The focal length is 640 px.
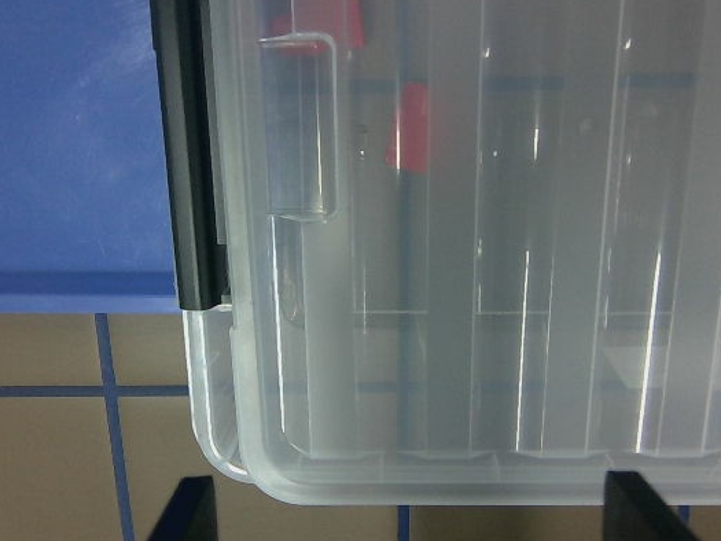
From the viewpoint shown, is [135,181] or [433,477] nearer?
[433,477]

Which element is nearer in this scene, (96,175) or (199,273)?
(199,273)

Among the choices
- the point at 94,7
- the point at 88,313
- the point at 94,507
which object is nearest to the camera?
the point at 94,7

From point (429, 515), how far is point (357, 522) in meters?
0.062

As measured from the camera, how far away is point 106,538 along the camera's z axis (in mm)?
564

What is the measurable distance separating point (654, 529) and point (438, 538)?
0.477 m

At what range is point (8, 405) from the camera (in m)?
0.529

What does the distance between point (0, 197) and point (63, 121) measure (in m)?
0.078

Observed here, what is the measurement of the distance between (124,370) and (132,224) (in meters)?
0.123

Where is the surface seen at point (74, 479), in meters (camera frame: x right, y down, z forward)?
(-0.245, 0.180, 0.548)

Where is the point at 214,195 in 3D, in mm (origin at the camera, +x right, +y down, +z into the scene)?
(-70, -36, 305)

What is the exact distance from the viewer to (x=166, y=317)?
505 mm

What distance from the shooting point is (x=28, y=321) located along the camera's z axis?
50.7 centimetres

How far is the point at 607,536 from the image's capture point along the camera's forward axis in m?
0.146

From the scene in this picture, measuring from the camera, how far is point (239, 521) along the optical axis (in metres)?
0.558

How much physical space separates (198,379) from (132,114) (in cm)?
22.8

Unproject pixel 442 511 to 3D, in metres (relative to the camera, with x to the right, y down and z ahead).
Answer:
(0.071, 0.207, 0.552)

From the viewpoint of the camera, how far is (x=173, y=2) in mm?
275

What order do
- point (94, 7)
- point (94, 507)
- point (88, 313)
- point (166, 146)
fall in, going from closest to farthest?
point (166, 146) → point (94, 7) → point (88, 313) → point (94, 507)

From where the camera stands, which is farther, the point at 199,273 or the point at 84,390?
the point at 84,390

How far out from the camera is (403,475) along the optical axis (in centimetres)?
32.4

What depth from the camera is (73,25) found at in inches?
17.47

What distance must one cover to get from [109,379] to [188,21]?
1.114 feet
